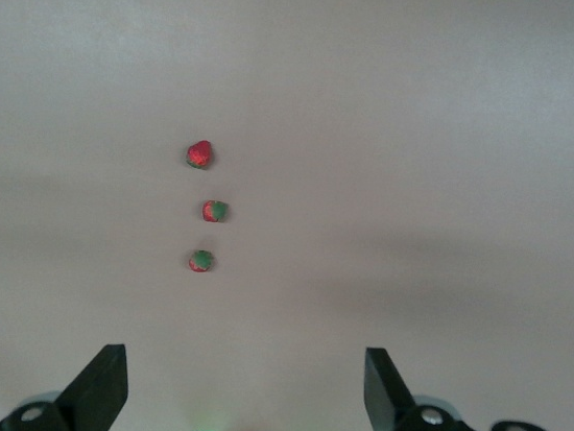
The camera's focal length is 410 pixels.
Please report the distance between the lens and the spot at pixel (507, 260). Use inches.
Approximately 24.3 inches.
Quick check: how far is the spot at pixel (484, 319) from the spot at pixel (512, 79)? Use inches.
Approximately 14.2 inches.
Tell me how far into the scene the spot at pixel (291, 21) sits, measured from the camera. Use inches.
Approximately 20.7 inches.
